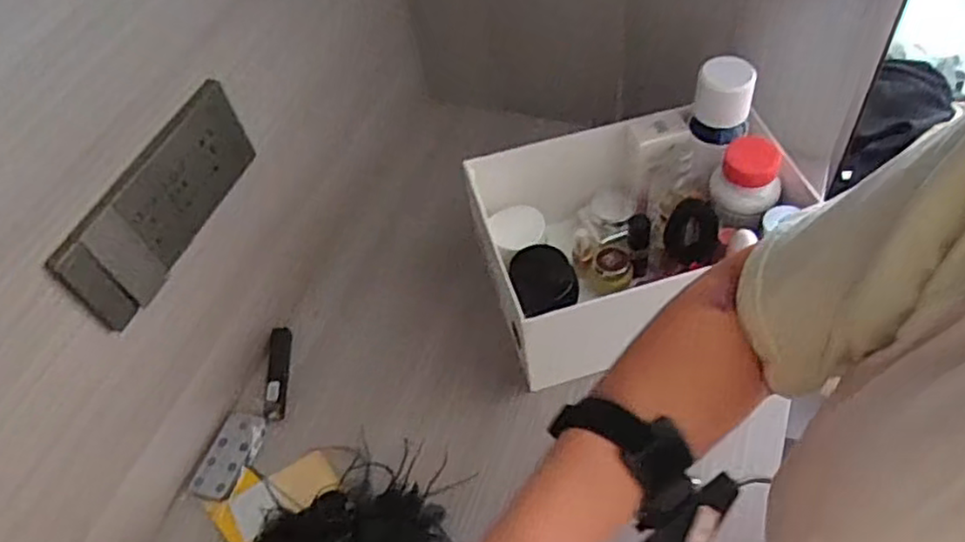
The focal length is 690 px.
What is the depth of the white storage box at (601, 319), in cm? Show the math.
Edge pixels: (543, 140), (601, 373)
Physical size ≈ 23.3 cm
Size in pixels = sqrt((601 - 543)^2 + (373 - 140)^2) = 240 px
Depth = focal length * physical size / size in pixels = 690 * 23.3 / 240 = 67.0 cm
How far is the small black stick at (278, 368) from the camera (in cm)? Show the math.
Edge pixels: (281, 326), (274, 422)
Physical size ≈ 9.4 cm
Size in pixels = sqrt((281 - 274)^2 + (422 - 326)^2) = 96 px
Depth = focal length * physical size / size in pixels = 690 * 9.4 / 96 = 67.6 cm
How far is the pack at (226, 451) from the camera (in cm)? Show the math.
Edge pixels: (255, 415), (202, 500)
Physical size ≈ 9.1 cm
Size in pixels = sqrt((255 - 202)^2 + (500 - 415)^2) = 100 px
Depth = focal length * physical size / size in pixels = 690 * 9.1 / 100 = 62.8 cm
